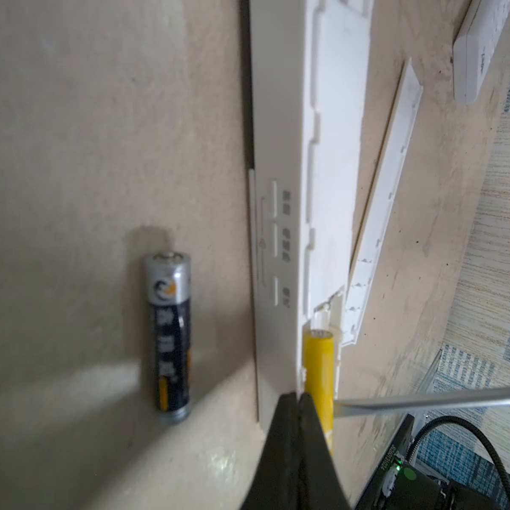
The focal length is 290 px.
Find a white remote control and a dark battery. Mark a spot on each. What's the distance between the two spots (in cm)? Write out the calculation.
White remote control: at (301, 177), depth ~ 7.0 cm
Dark battery: at (168, 336), depth ~ 6.8 cm
Difference in the image plane ~ 4.8 cm
Depth difference = 7.0 - 6.8 = 0.2 cm
Distance = sqrt(difference in the image plane**2 + depth difference**2) = sqrt(4.8**2 + 0.2**2) = 4.8 cm
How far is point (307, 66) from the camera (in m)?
0.063
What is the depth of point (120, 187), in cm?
6.0
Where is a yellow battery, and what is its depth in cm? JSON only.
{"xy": [318, 371], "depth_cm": 8.9}
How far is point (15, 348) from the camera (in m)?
0.053
